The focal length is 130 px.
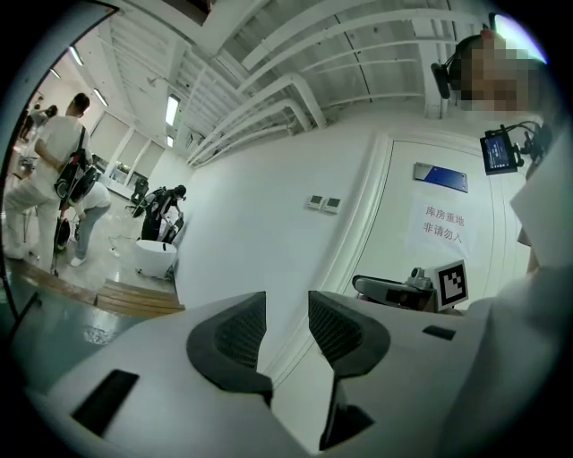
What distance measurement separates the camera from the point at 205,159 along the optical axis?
3403 mm

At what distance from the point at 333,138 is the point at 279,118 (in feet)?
2.412

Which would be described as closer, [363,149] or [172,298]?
[363,149]

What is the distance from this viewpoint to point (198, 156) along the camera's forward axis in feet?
10.183

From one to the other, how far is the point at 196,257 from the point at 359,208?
5.797 ft

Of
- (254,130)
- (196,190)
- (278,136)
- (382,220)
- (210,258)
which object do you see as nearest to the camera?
(382,220)

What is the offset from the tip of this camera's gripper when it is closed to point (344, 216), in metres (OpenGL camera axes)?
(0.273, 0.106, -0.522)

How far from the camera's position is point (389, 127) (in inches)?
25.26

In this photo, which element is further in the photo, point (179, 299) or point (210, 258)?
point (179, 299)

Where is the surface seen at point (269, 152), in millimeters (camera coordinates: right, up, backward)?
(-177, 802, -1355)

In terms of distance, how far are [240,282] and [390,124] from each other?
1.492 m

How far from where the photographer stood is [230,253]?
1070 mm

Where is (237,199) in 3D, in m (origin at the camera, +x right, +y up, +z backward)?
(-0.501, 0.277, -1.344)

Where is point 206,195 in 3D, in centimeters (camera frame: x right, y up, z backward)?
(-138.6, 54.4, -213.3)

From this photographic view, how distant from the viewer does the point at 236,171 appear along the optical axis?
170.0 cm

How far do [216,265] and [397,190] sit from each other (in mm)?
1421

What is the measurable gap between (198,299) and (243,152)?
80.01 inches

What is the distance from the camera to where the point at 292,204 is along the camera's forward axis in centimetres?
87.1

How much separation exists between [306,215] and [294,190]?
0.784ft

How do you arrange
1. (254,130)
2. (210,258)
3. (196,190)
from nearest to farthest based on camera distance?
(210,258), (254,130), (196,190)

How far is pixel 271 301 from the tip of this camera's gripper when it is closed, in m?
0.687

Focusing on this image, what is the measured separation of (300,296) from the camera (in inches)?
24.10

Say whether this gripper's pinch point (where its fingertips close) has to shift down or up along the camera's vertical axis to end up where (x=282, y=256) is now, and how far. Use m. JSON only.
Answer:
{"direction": "down", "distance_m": 0.116}

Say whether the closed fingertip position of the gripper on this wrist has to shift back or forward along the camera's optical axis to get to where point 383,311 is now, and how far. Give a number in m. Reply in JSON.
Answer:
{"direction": "back", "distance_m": 0.054}

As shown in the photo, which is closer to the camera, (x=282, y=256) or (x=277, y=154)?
(x=282, y=256)

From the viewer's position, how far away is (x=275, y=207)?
954 mm

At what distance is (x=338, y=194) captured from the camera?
696 mm
